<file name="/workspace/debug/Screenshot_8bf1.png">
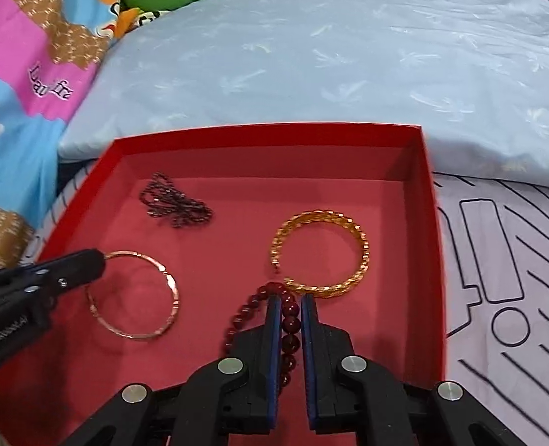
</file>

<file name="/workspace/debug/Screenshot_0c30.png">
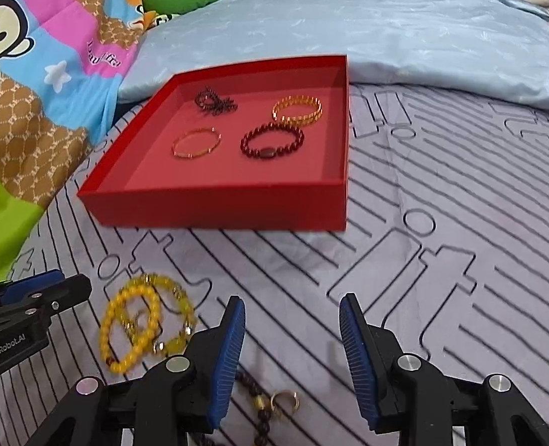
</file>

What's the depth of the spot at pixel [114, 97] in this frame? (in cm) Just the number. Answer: 44.6
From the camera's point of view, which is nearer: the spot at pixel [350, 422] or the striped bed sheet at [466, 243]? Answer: spot at pixel [350, 422]
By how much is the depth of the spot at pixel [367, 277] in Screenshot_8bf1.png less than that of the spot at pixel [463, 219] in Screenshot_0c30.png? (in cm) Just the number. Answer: 4.5
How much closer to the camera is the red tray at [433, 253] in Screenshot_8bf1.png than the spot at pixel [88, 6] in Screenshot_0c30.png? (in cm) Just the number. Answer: 33.7
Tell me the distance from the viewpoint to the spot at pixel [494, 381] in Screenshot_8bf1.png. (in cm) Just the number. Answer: 11.3
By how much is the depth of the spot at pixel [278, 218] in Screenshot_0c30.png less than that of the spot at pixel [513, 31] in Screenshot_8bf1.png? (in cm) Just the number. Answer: 6.3
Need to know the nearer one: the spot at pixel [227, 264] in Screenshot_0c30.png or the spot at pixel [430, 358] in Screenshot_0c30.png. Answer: spot at pixel [430, 358] in Screenshot_0c30.png
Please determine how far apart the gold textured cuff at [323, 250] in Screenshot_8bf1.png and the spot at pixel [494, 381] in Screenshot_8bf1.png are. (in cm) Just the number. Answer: 12.6
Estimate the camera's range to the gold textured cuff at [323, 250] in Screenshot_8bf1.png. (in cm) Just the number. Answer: 18.4
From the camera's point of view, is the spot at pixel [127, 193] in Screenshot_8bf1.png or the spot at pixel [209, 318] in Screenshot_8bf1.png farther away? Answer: spot at pixel [127, 193] in Screenshot_8bf1.png
